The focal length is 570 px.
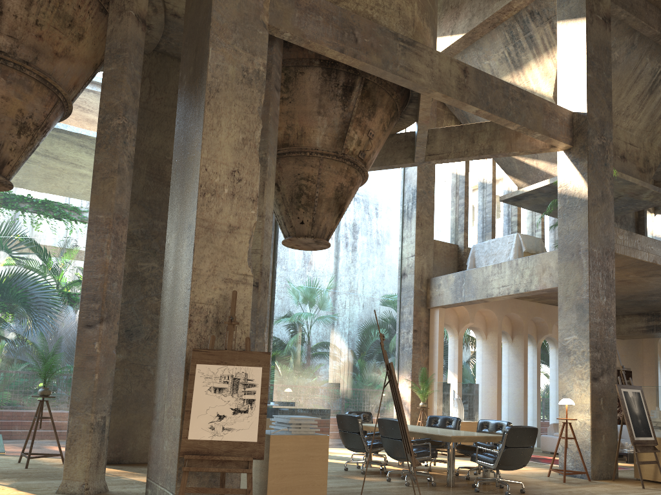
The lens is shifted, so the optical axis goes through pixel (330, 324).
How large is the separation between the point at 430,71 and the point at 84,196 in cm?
4536

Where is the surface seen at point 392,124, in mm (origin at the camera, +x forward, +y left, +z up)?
(9654, -1060, 3398)

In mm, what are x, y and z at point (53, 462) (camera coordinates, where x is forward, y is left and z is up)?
(8368, 4080, -2044)

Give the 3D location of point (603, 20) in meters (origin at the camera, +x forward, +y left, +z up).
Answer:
(10.28, -4.94, 5.50)

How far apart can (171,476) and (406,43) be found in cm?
670

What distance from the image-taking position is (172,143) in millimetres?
8986

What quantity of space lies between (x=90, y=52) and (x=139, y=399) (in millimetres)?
4911

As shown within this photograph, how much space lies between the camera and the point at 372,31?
7.85 metres

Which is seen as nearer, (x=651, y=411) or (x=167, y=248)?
(x=167, y=248)

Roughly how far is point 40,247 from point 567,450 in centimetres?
4167

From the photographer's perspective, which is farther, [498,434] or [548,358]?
[548,358]

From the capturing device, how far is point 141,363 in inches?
346

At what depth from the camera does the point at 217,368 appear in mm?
4992

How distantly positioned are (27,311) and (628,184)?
3423cm

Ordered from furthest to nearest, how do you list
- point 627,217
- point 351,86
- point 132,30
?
1. point 627,217
2. point 351,86
3. point 132,30

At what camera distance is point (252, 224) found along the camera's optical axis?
225 inches

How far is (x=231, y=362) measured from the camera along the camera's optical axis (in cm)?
503

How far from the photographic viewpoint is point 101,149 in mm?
6537

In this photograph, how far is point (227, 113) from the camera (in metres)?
5.68

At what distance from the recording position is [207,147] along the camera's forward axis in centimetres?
554

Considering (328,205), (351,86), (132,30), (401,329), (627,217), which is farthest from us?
(627,217)

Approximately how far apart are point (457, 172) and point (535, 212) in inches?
116

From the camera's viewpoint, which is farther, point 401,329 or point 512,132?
point 401,329
